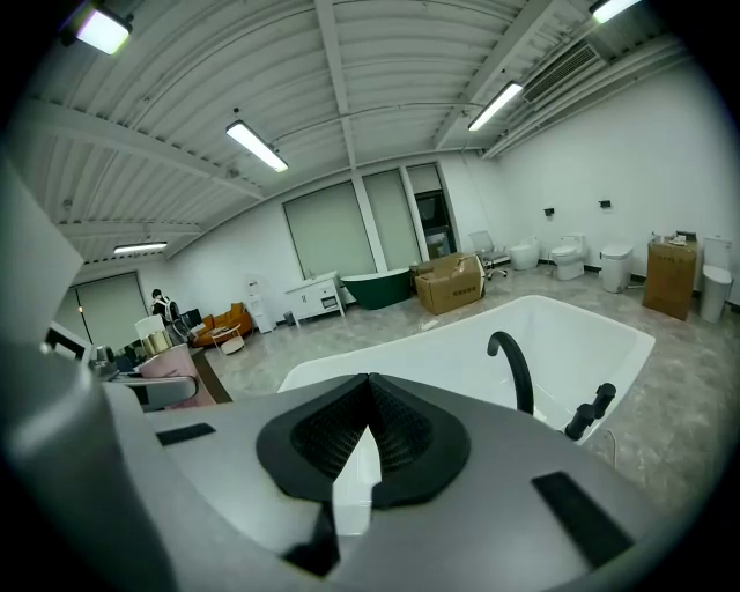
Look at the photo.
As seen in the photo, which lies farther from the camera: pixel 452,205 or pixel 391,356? pixel 452,205
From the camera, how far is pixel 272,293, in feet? 11.6 ft
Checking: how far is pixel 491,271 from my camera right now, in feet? 10.1 ft
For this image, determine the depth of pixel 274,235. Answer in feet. 10.9 ft
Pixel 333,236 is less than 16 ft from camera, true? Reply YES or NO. YES
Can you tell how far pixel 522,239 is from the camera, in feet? 10.0 ft
